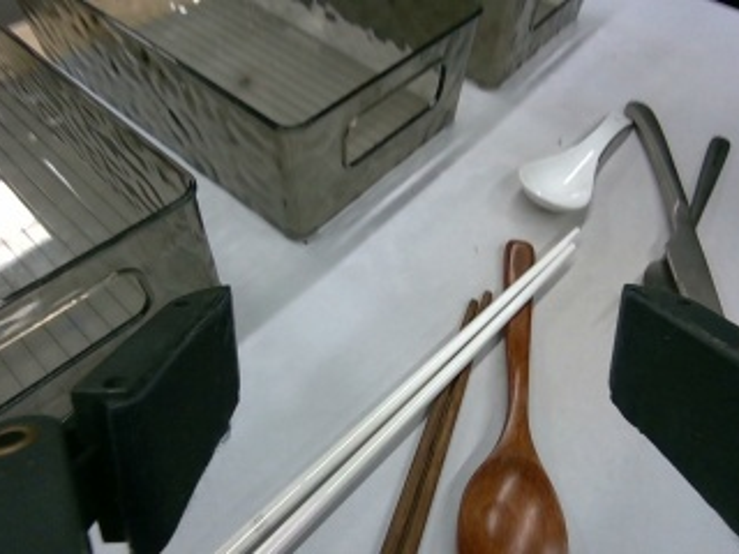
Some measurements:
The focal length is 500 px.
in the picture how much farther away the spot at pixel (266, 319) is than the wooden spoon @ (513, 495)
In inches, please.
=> 2.3 inches.
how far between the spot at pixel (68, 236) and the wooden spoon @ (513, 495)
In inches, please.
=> 9.8 inches.
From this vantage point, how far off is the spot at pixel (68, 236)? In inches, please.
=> 10.5 inches.
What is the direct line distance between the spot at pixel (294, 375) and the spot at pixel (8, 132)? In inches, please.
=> 9.4 inches.
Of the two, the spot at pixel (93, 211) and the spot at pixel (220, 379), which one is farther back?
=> The spot at pixel (93, 211).
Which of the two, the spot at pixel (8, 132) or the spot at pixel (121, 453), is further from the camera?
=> The spot at pixel (8, 132).
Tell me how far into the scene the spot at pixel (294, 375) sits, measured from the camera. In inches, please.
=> 9.1 inches.
